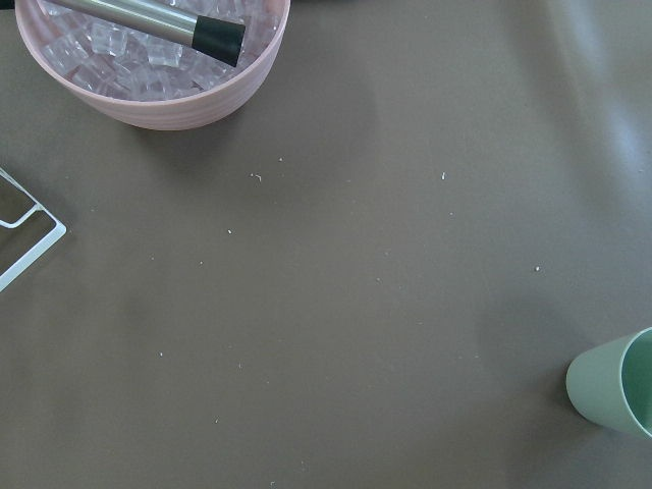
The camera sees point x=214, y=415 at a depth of 0.353 meters.
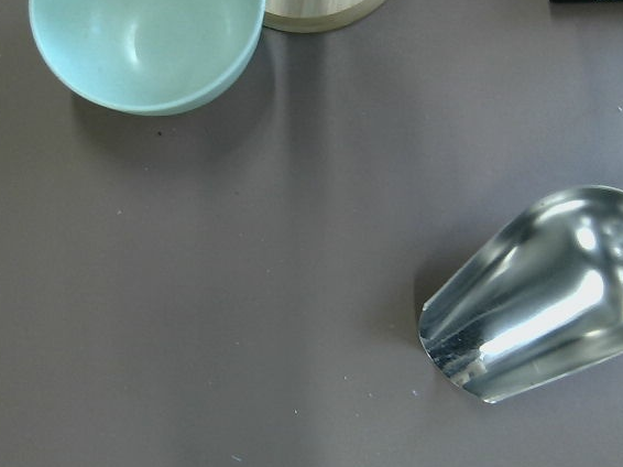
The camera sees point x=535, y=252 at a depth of 0.294 meters.
